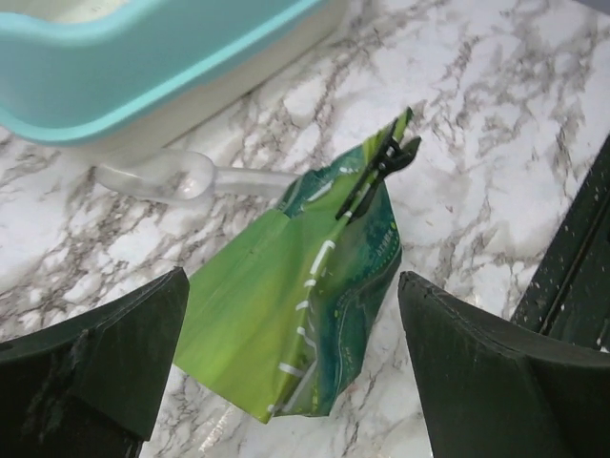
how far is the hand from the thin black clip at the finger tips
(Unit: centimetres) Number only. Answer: 12.2
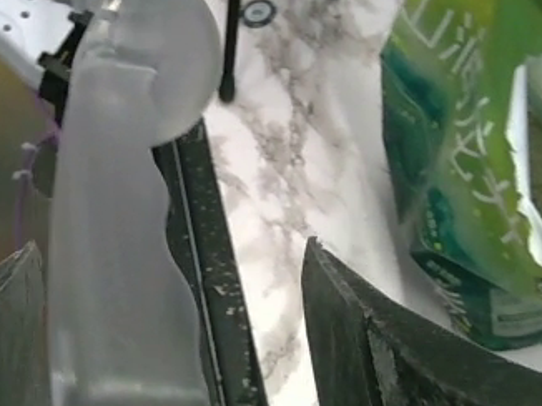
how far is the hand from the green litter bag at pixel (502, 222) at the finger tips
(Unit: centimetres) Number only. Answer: 24.6
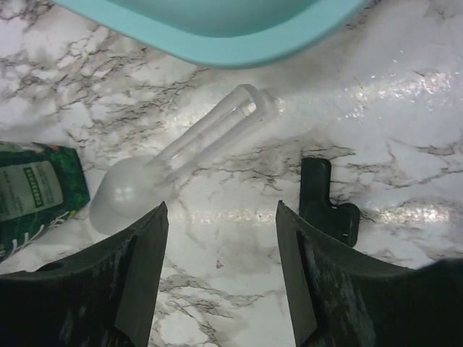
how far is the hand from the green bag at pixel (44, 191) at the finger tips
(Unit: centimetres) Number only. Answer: 21.3
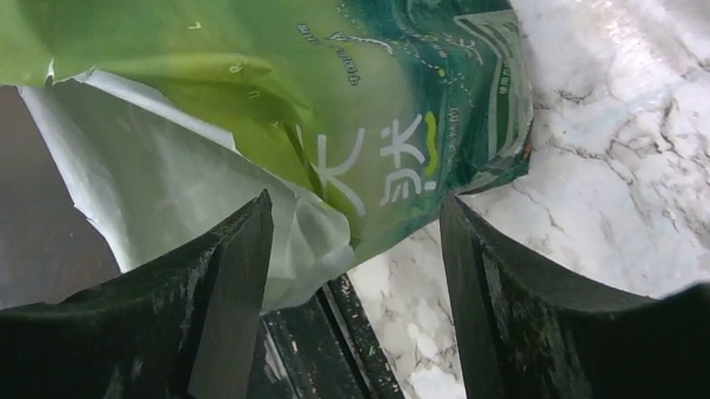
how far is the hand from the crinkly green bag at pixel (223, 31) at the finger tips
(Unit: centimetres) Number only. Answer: 6.7
